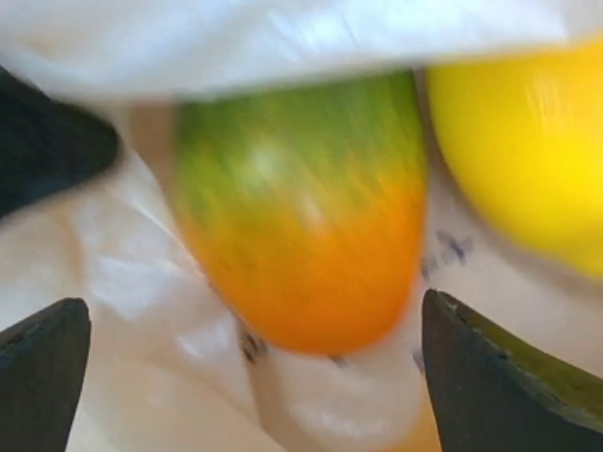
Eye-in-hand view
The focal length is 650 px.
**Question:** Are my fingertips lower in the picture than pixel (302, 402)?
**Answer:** no

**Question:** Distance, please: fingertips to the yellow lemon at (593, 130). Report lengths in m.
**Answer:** 0.084m

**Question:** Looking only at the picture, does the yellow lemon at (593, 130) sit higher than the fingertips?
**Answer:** yes

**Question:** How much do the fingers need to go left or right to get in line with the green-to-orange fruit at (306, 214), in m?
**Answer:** 0.012m to the right

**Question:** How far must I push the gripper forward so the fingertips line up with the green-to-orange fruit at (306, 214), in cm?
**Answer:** 1.5cm

